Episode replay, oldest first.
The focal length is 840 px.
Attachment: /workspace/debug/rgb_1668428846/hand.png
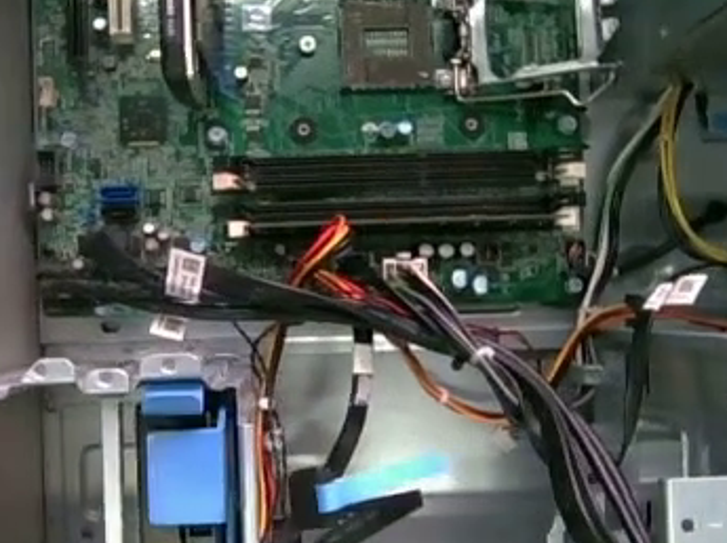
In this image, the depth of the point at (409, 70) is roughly 0.38m.
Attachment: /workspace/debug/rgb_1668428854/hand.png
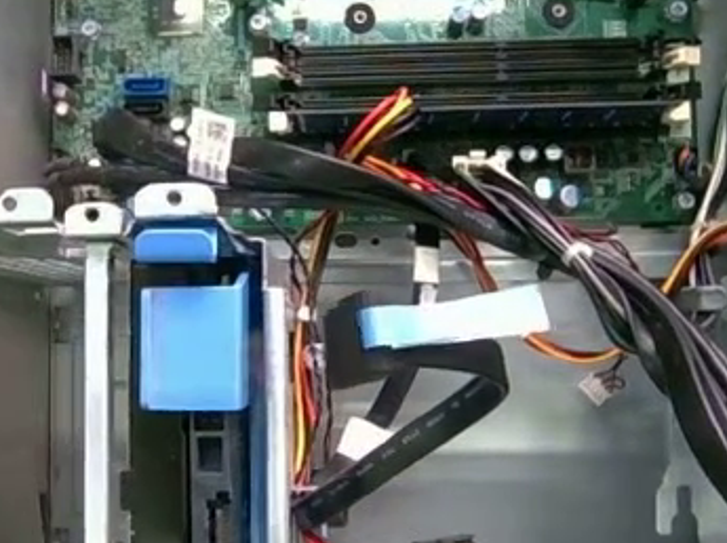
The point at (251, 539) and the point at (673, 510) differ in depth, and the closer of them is the point at (251, 539).
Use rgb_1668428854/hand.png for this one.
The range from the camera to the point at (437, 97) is 0.31m.
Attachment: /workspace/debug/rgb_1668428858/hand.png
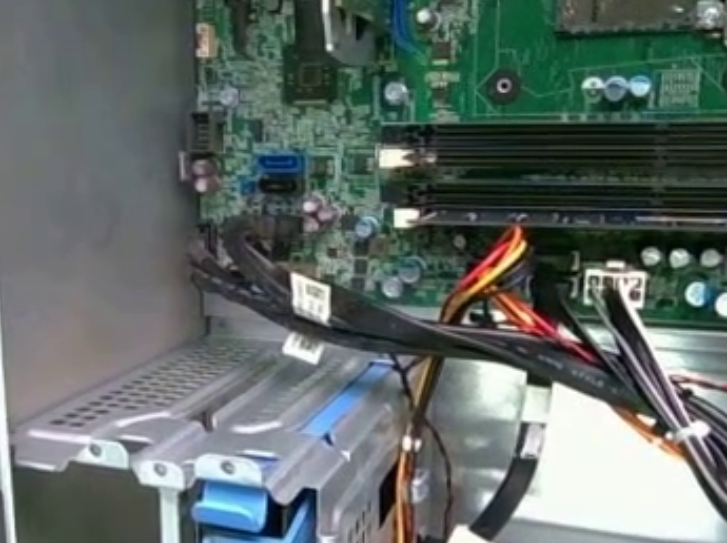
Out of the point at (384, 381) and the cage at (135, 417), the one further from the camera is the point at (384, 381).
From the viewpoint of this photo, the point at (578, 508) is 0.33m away.
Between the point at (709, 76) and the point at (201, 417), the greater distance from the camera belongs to the point at (709, 76).
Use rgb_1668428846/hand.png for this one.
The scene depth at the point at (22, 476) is 0.33m.
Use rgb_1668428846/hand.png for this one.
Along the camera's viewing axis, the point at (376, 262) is 0.36m out.
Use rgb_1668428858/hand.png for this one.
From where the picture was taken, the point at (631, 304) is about 0.26m away.
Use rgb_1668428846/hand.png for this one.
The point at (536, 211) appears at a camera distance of 0.37m.
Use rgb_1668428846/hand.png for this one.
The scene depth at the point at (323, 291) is 0.33m.
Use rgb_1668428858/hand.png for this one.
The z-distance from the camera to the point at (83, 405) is 0.25m.
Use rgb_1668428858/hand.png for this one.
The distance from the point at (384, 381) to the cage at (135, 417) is 0.09m.
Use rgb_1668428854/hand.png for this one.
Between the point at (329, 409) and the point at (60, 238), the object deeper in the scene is the point at (329, 409).
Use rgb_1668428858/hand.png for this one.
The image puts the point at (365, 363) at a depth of 0.30m.
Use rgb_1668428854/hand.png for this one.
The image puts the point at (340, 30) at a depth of 0.32m.
